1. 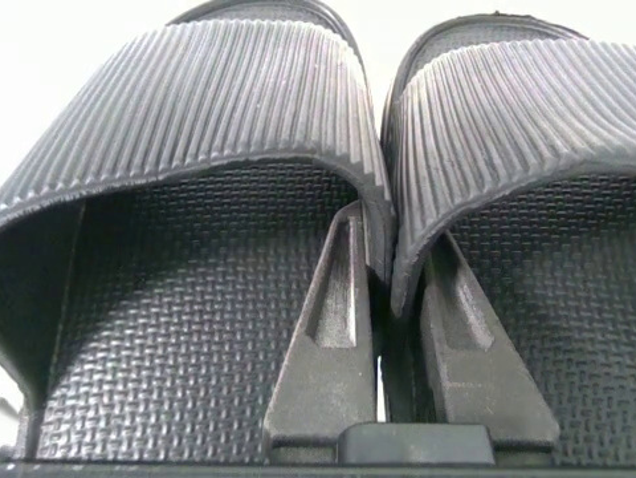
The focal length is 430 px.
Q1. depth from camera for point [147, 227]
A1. 14 cm

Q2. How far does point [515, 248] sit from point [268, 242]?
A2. 8 cm

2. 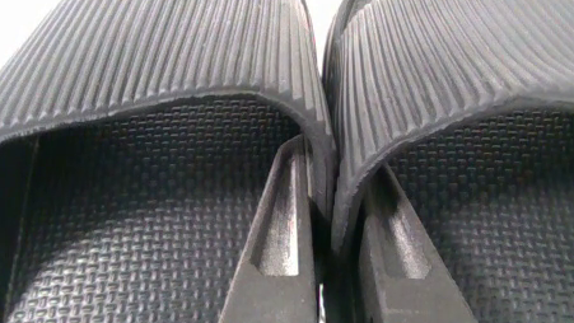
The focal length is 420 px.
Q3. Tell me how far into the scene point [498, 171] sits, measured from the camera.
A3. 12 cm

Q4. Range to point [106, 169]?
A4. 12 cm

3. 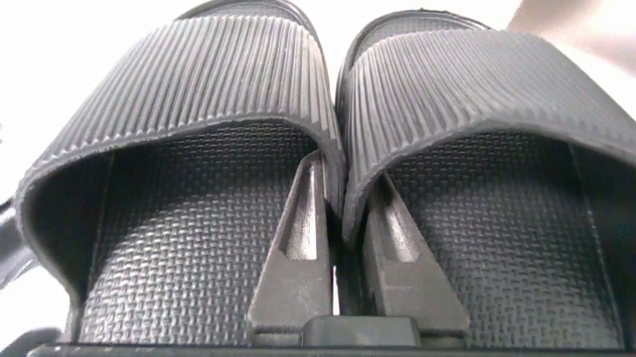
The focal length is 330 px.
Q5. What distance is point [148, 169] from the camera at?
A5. 12 cm

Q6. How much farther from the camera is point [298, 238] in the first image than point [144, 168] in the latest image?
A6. 2 cm

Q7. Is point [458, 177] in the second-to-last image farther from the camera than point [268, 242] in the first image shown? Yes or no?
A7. no

